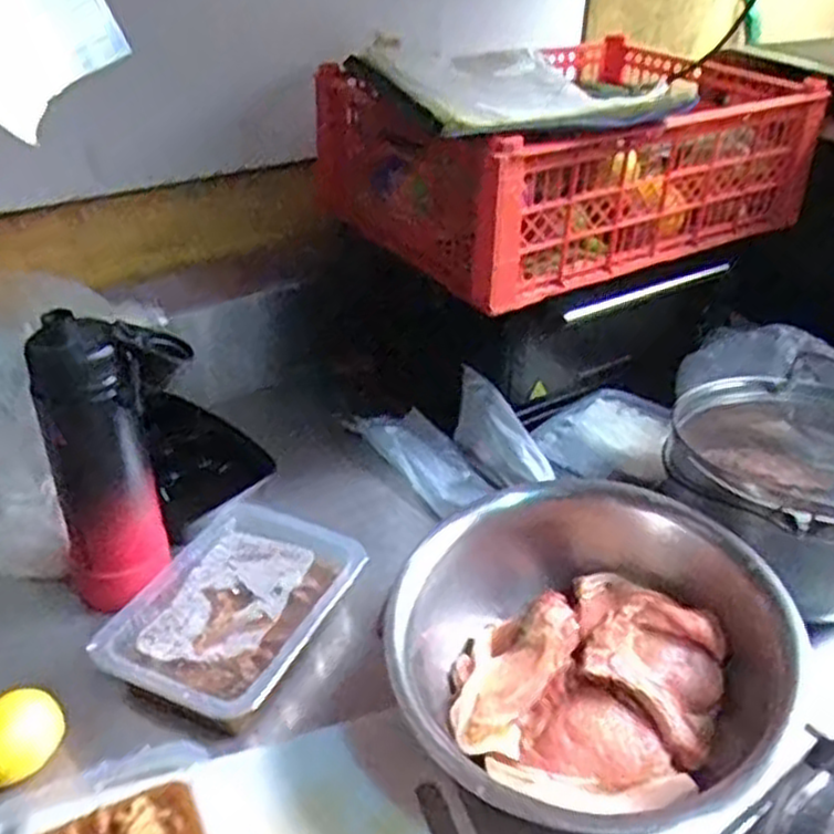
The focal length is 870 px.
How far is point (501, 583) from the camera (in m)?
0.550
